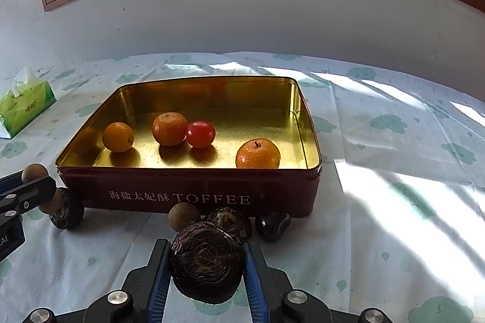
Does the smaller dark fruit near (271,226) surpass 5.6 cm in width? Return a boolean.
false
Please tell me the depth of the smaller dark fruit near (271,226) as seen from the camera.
18.6 cm
